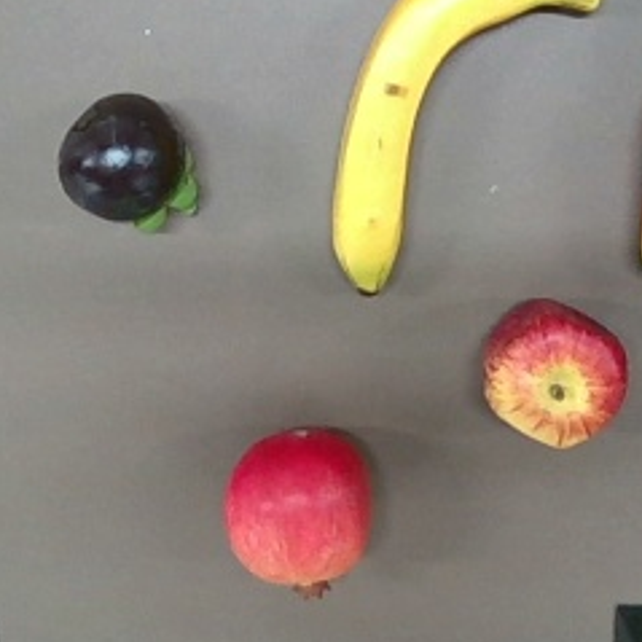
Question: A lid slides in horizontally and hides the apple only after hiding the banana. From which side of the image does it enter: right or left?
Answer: left

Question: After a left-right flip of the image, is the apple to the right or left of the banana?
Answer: left

